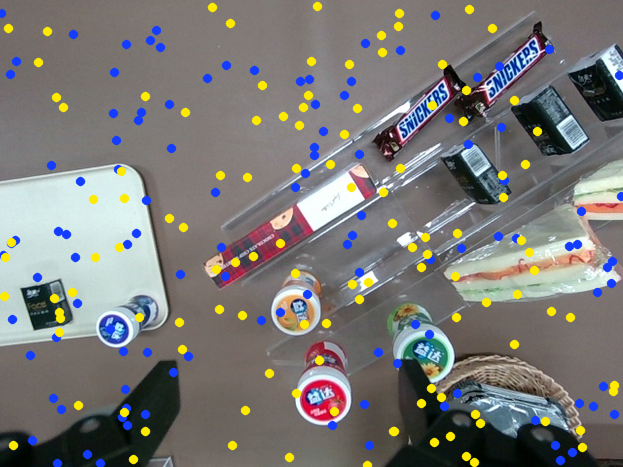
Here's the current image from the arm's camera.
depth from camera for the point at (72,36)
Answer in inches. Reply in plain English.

The scene depth at the point at (72,36) is 21.7 in.

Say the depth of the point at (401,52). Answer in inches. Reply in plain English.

The distance from the camera to the point at (401,52) is 20.7 in.

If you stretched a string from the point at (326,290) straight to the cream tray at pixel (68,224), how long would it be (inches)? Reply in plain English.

distance from the point at (326,290) to the cream tray at pixel (68,224) is roughly 16.8 in

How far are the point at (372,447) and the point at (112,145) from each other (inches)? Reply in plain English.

The real-world distance between the point at (372,447) and the point at (112,145) is approximately 25.4 in.

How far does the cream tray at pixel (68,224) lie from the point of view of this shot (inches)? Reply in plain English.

Measured from the camera, the cream tray at pixel (68,224) is 23.5 in away.

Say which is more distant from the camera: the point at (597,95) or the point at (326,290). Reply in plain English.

Depth comparison of the point at (597,95) and the point at (326,290): the farther is the point at (326,290).

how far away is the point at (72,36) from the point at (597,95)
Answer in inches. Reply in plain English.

Straight-line distance, the point at (597,95) to the point at (72,36): 27.6 in.

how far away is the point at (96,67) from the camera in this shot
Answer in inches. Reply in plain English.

The point at (96,67) is at a depth of 21.9 in.

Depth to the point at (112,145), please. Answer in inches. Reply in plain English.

The estimated depth of the point at (112,145) from the camera is 22.6 in.

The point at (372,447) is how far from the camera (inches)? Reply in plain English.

The camera's distance to the point at (372,447) comes out to 24.6 in.

